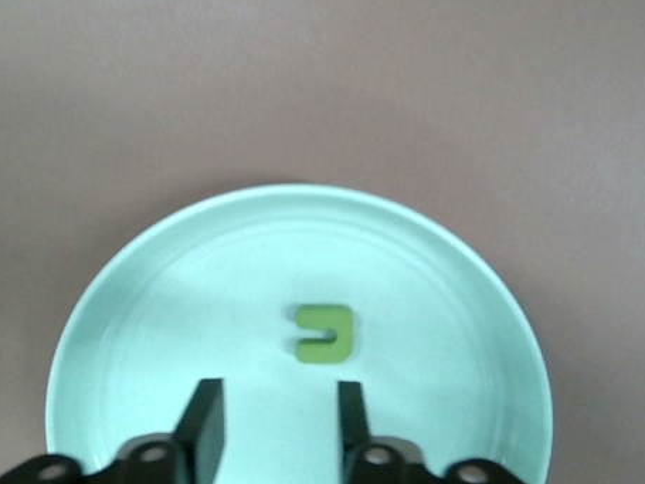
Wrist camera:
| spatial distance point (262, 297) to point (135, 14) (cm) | 13 |
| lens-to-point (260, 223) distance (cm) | 22 |
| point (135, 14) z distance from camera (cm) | 22 |
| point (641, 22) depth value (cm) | 22 |
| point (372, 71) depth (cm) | 22 |
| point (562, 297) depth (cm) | 24 |
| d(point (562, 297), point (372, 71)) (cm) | 12 |
